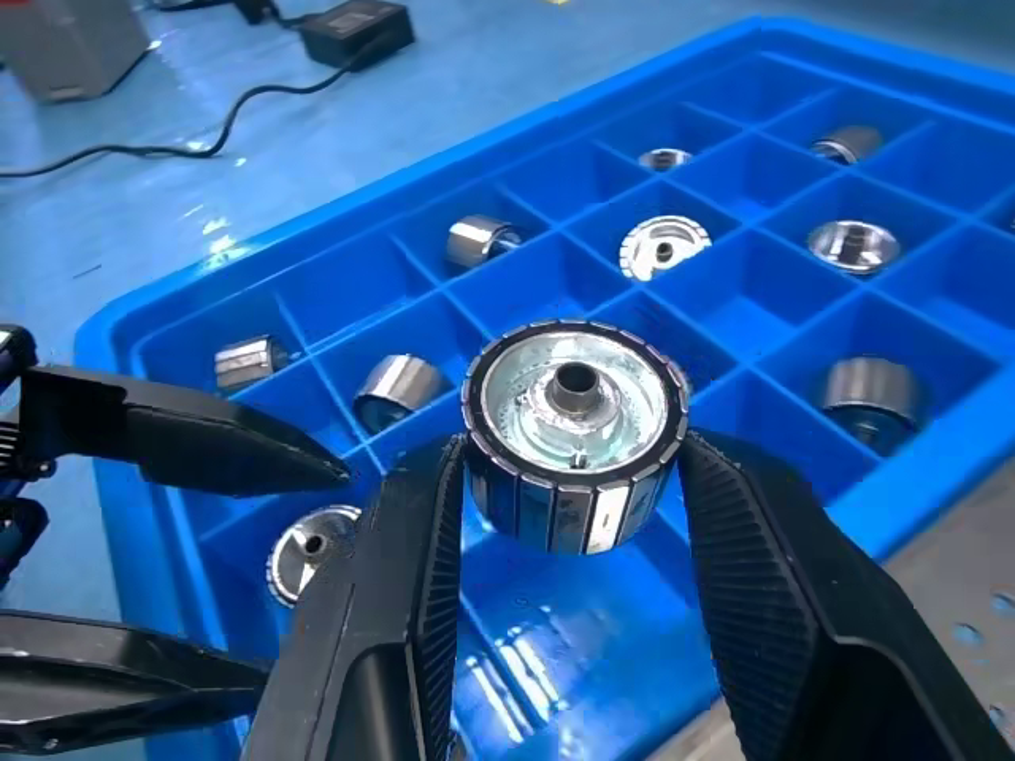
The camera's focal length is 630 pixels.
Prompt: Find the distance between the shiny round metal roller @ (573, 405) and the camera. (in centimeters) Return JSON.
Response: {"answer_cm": 10.0}

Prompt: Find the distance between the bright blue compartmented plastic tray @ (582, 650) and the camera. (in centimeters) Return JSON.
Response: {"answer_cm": 17.7}

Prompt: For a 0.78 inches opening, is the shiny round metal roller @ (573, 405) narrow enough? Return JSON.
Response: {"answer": false}

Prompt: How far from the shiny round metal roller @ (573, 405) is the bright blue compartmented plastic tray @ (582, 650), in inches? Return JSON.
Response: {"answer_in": 4.2}

